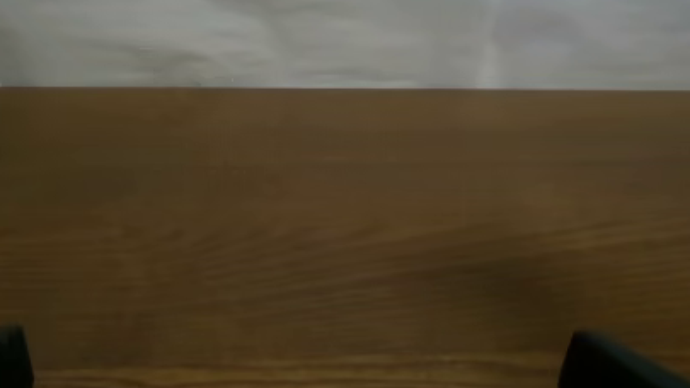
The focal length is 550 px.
deeper of pixel x=471, y=159 and pixel x=99, y=266: pixel x=471, y=159
more remote of pixel x=241, y=55 and pixel x=529, y=252: pixel x=241, y=55
farther target (pixel x=619, y=293, pixel x=16, y=128): pixel x=16, y=128
direct distance pixel x=99, y=266–pixel x=619, y=293: 34.5 centimetres
